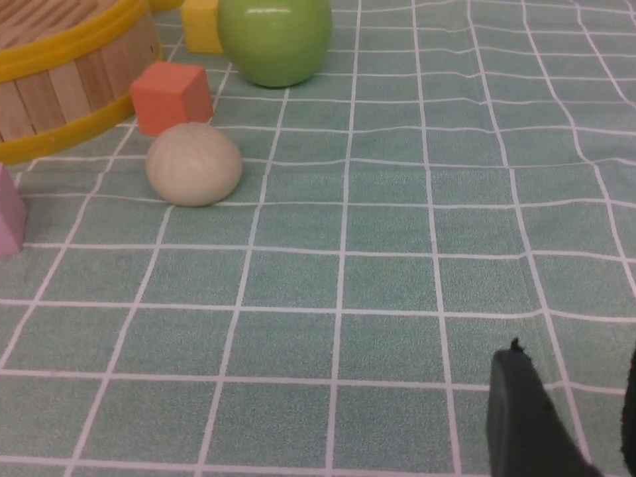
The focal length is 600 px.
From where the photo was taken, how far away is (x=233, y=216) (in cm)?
33.6

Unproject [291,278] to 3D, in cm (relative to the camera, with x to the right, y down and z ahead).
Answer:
(-1.3, 2.0, 30.0)

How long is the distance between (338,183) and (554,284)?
13.5 cm

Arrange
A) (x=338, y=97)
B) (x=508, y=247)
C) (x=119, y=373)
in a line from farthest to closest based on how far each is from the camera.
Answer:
(x=338, y=97)
(x=508, y=247)
(x=119, y=373)

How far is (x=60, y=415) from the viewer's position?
0.249 metres

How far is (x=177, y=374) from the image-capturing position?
0.857 feet

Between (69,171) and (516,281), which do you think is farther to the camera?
(69,171)

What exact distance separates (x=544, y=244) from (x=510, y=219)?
0.025 metres

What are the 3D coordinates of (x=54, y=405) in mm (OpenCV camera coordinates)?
(-109, 69, 253)

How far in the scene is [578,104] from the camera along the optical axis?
0.415 meters

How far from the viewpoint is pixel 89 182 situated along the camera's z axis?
0.364 m

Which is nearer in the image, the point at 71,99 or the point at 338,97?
the point at 71,99

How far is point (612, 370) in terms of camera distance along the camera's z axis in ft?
0.833

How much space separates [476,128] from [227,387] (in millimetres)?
243

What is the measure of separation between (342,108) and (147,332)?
21.6 cm

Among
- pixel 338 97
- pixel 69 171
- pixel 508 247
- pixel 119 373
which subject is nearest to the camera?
pixel 119 373

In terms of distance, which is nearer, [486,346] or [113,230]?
[486,346]

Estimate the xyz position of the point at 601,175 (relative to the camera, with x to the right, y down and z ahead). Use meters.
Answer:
(0.168, -0.038, 0.353)

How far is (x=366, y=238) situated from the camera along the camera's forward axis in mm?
320

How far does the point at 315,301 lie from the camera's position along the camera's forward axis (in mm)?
289

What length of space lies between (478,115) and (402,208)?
0.382ft

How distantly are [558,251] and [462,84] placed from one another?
0.180 metres

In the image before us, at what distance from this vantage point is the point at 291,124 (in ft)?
1.332
